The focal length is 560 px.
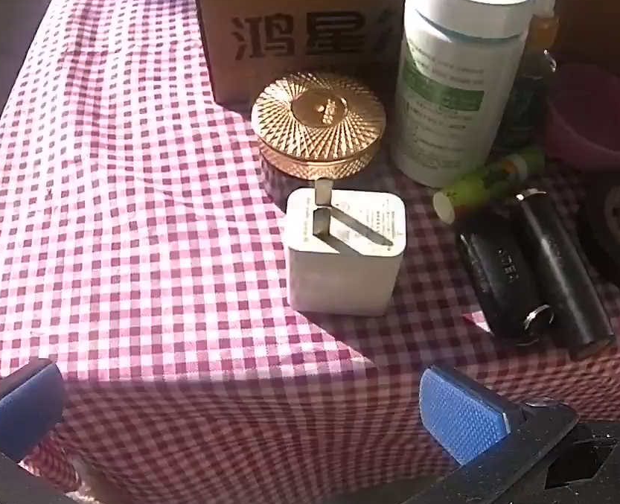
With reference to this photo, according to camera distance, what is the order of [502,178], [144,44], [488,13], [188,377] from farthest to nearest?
[144,44]
[502,178]
[188,377]
[488,13]

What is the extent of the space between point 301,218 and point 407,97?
7.8cm

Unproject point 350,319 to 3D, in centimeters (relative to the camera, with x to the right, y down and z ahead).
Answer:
(1.6, 2.6, 22.0)

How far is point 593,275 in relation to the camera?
0.23 meters

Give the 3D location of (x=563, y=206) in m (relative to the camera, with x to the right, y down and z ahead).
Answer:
(0.124, -0.021, 0.251)

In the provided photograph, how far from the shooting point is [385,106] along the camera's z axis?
0.28 m

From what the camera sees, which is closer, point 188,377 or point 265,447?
point 188,377

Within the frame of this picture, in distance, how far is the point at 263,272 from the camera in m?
0.23

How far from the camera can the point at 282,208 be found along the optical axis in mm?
246

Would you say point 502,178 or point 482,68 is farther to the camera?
point 502,178

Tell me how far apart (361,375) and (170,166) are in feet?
0.44

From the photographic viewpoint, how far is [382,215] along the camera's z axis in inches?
7.57

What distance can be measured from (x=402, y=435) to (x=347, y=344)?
0.218ft

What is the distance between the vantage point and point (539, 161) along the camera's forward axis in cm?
25.2

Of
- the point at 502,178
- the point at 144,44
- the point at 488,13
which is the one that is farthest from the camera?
the point at 144,44

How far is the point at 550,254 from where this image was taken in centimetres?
21.7

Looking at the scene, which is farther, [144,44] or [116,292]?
[144,44]

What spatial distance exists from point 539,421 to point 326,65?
22.1 centimetres

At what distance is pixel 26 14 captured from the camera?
1127mm

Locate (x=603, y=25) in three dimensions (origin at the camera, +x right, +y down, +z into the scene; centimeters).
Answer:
(16.1, -11.8, 25.3)

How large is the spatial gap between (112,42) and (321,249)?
22.5 centimetres

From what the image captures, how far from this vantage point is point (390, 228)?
0.622 feet

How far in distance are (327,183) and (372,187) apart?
0.07 meters
